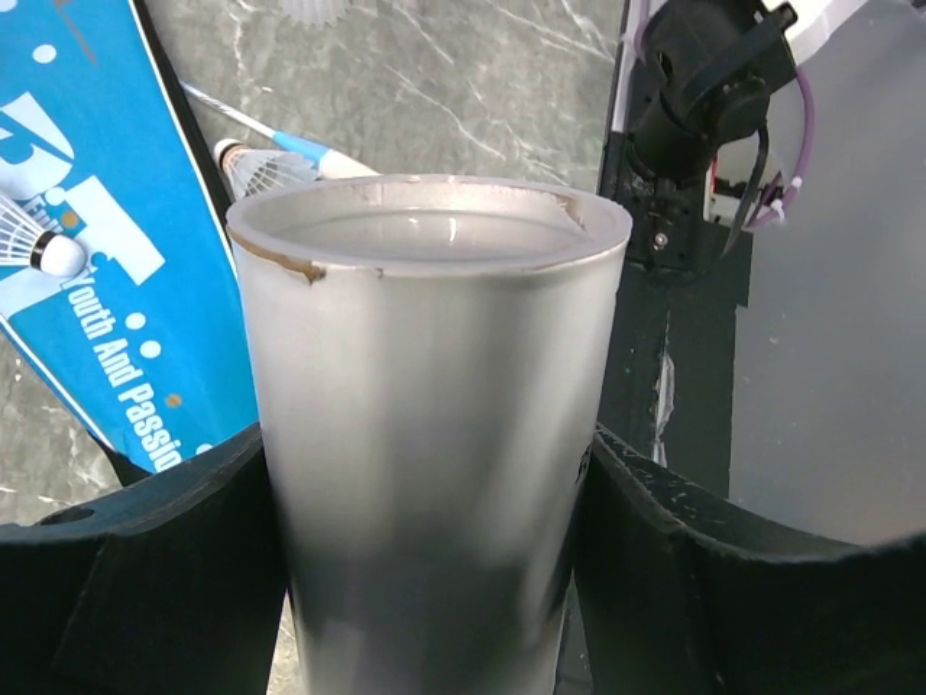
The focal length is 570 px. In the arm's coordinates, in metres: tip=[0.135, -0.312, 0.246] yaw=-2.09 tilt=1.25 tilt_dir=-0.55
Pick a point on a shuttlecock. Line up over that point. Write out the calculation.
Shuttlecock: at (26, 245)
Spot straight below the gripper: (438, 418)
Offset right in the image ≈ -0.255 m
Offset up in the image ≈ 0.148 m
Image right, in the arm's axes = (cos(yaw), sin(yaw)) = (cos(-2.09), sin(-2.09)) = (-0.496, -0.868)
Image up, in the arm's axes = (-sin(yaw), cos(yaw)) = (0.868, -0.496)
Move = offset right · image right + offset up · image up = -0.255 · (-0.496, -0.868) + 0.148 · (0.868, -0.496) = (0.255, 0.148) m
Goal = tip + move = (0.135, -0.312) + (0.255, 0.148) = (0.390, -0.164) m
Distance to move = √(0.255² + 0.148²) = 0.295 m
Lined up to begin with (within 0.02 m)? 0.295 ≥ 0.02, so no
